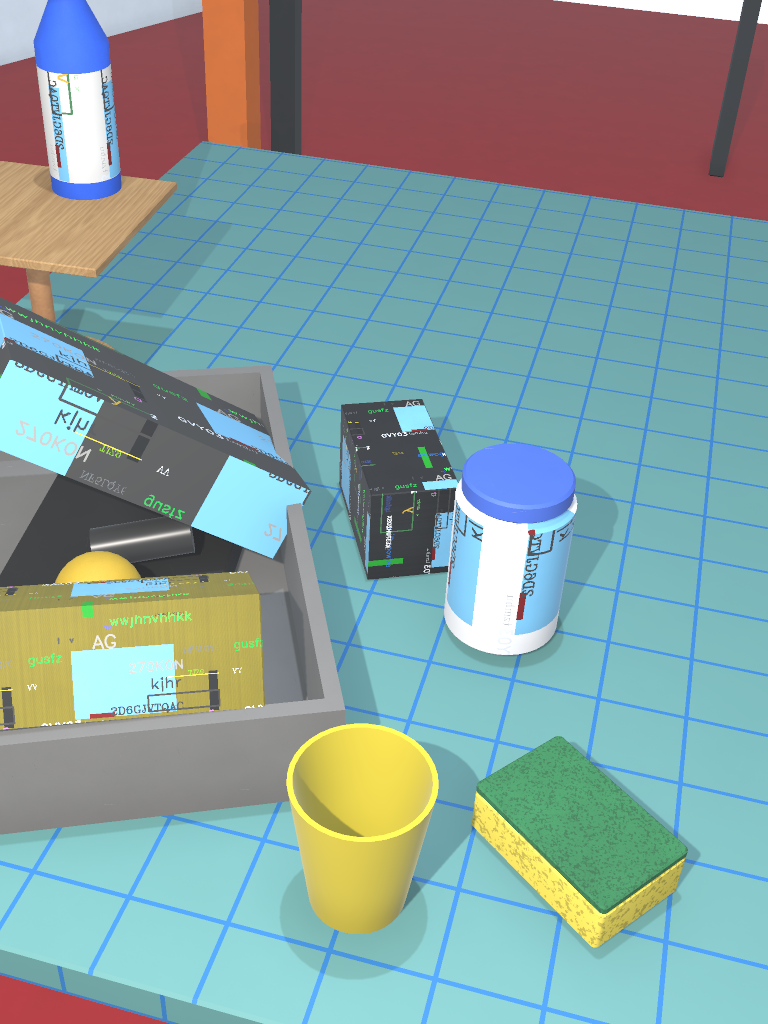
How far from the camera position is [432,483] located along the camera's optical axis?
0.876m

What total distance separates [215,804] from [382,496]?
0.830 feet

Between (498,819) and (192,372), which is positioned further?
(192,372)

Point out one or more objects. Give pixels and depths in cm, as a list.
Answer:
- cylinder (144, 539): 84.5 cm
- jar (509, 548): 78.5 cm

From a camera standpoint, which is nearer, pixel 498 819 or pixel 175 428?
pixel 498 819

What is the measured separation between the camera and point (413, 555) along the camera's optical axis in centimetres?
90.3

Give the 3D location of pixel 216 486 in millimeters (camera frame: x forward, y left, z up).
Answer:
(830, 115, 18)

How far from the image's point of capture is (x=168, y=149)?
3253 millimetres

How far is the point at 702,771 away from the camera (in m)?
0.772

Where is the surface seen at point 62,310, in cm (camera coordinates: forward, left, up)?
(123.1, 32.9, 20.6)

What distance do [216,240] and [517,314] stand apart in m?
0.367

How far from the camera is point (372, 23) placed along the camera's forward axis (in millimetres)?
4333

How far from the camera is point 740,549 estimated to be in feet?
3.149

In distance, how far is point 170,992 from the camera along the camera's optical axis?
63.4cm

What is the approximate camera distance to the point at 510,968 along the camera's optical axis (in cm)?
65.3

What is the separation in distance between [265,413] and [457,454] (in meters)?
0.179

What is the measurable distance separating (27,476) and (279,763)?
40.2 cm

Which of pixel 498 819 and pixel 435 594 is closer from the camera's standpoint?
pixel 498 819
